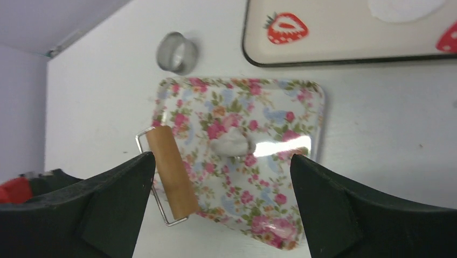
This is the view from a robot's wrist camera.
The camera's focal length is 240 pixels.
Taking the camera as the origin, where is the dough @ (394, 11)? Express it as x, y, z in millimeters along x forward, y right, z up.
(260, 189, 133)
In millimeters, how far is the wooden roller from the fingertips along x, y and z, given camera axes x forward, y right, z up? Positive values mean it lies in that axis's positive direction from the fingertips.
(116, -53, -43)
